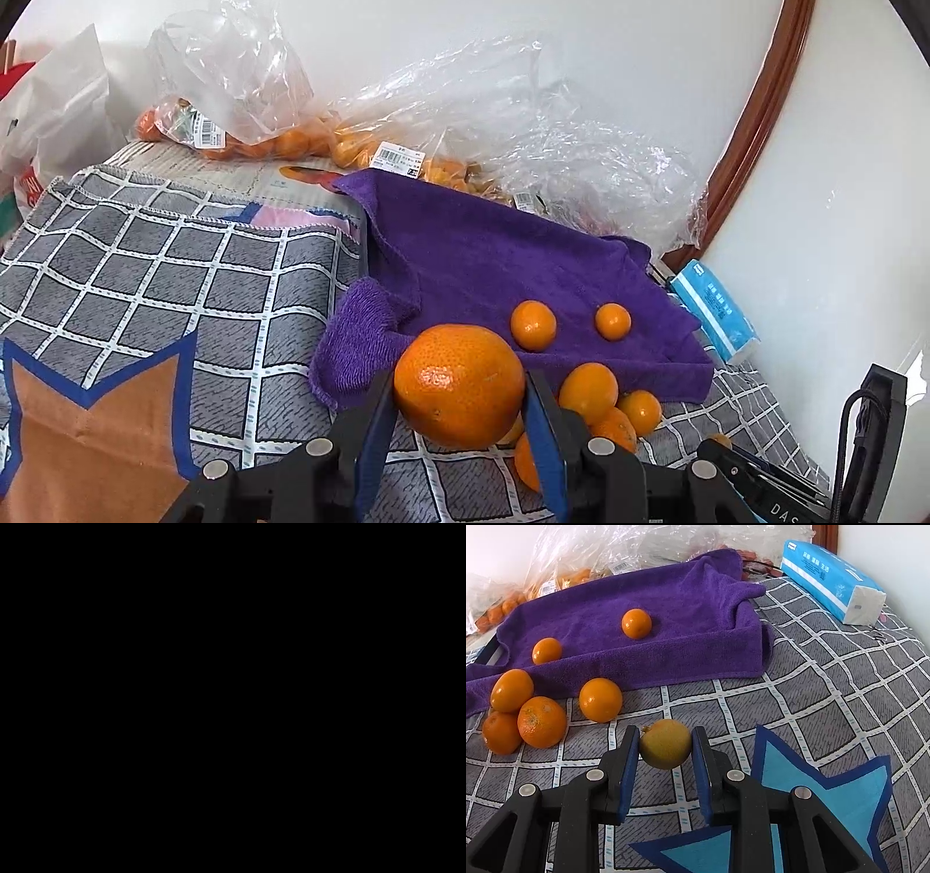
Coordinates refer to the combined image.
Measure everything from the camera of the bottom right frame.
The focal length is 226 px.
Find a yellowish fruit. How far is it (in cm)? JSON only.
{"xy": [665, 744], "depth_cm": 10.7}
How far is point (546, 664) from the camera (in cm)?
17.3
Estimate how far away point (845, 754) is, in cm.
10.6
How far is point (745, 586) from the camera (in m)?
0.21
